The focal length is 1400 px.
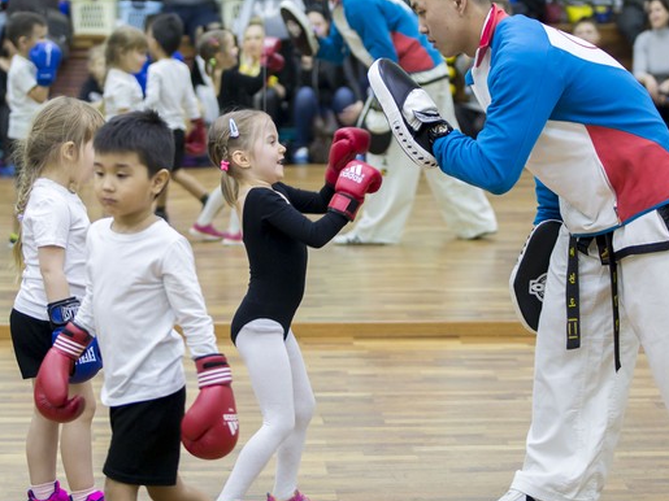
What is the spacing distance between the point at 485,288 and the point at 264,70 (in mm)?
1467

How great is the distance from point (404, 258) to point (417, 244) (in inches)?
17.7

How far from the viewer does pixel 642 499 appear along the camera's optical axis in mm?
3768

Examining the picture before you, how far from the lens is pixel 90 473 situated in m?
3.59

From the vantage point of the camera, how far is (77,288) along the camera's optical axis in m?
3.49

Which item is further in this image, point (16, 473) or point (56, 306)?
point (16, 473)

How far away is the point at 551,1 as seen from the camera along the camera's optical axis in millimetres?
10451

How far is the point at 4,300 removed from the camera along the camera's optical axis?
6.09 metres

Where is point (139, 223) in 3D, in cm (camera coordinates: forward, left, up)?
(294, 41, 6)

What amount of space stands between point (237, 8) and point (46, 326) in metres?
4.67

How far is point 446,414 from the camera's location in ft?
15.0

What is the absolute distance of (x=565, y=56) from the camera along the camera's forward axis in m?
3.34

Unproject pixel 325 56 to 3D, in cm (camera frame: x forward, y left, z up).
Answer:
(736, 5, 102)

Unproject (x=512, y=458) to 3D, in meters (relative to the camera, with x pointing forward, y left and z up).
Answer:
(4.13, -0.52, -0.61)

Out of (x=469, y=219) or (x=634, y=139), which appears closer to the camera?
(x=634, y=139)

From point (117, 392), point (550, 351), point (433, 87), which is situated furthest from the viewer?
point (433, 87)

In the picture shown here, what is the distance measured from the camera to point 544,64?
3.28 metres

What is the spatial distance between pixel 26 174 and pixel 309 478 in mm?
1165

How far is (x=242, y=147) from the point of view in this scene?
3406 mm

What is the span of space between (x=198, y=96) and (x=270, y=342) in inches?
154

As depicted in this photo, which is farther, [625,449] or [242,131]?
[625,449]

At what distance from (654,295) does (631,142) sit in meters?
0.38

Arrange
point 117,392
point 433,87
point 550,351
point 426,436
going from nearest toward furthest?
1. point 117,392
2. point 550,351
3. point 426,436
4. point 433,87
